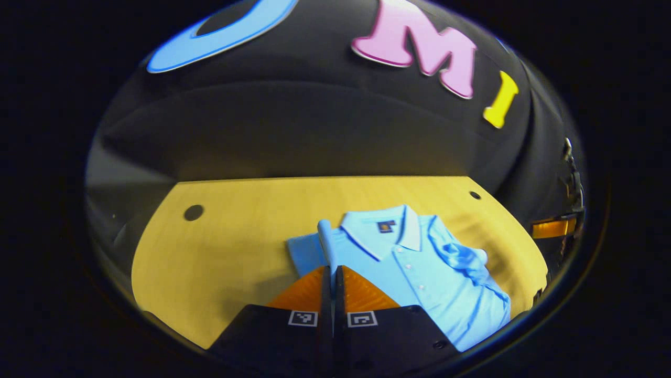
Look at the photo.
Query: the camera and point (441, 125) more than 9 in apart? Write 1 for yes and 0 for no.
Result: 1
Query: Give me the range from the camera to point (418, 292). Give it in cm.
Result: 18.8 cm
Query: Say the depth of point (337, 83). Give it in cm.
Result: 22.6 cm
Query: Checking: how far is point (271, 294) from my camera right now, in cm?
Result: 17.2 cm
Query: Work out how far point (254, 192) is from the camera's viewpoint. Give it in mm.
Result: 348 mm
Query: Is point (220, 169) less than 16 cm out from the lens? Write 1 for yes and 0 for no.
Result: 0
